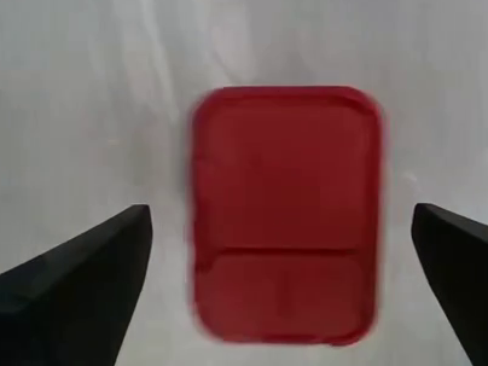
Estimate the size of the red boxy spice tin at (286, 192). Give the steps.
Physical span: about 7.3 cm
Endpoints: (286, 86), (286, 343)
Apparent span = 343 - 86 = 257 px
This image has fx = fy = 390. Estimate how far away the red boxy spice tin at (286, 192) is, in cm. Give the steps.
Distance from the camera = focal length * physical span / apparent span = 390 * 7.3 / 257 = 11.1 cm
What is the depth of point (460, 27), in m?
0.17
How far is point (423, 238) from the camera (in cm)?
10.1
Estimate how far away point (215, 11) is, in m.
0.17
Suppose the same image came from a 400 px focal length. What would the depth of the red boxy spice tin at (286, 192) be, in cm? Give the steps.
Distance from the camera = focal length * physical span / apparent span = 400 * 7.3 / 257 = 11.4 cm
